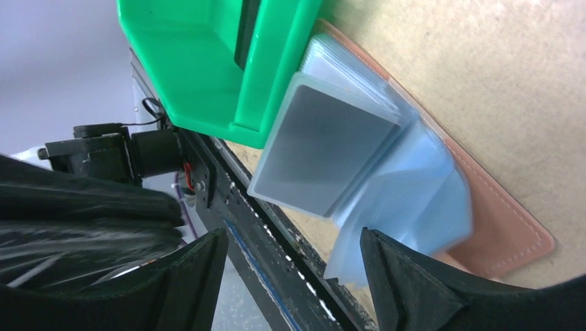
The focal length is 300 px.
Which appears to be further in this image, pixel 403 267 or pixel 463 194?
pixel 463 194

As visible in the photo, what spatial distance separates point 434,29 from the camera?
13.2 cm

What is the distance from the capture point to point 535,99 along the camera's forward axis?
0.359ft

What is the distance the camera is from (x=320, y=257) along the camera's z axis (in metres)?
0.243

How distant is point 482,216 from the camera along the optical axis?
0.131 m

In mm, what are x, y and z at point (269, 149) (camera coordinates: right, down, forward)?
(-16, -11, 164)

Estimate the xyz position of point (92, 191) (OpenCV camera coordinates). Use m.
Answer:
(-0.071, 0.007, 0.102)

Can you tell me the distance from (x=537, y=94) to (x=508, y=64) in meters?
0.016

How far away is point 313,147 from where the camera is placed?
6.22 inches

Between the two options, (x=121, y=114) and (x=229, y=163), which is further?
(x=121, y=114)

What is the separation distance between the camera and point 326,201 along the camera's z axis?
0.612ft

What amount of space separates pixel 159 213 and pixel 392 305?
8.8cm

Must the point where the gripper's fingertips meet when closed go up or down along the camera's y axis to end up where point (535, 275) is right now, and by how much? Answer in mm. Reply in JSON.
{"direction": "down", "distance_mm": 18}

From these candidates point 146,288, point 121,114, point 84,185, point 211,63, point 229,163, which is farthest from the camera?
point 121,114

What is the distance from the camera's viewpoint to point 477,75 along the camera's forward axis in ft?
0.403

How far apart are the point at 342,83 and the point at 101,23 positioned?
1.893 feet

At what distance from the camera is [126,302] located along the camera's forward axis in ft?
0.198

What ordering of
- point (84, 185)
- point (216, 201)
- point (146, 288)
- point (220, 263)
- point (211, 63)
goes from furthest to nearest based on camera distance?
1. point (216, 201)
2. point (211, 63)
3. point (220, 263)
4. point (84, 185)
5. point (146, 288)

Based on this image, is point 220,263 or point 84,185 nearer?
point 84,185

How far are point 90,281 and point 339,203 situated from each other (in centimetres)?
13.0

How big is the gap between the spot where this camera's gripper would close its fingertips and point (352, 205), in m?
0.047

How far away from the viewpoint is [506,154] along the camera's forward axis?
121 millimetres

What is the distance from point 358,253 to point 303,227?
0.094 meters

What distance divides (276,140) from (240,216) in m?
0.205

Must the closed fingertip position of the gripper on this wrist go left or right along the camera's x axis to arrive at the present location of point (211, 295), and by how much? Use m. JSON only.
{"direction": "left", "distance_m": 0.033}

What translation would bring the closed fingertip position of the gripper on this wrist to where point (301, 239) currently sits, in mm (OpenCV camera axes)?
(5, 34, 112)

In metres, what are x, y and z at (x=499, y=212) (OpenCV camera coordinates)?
(0.085, 0.018, 0.126)
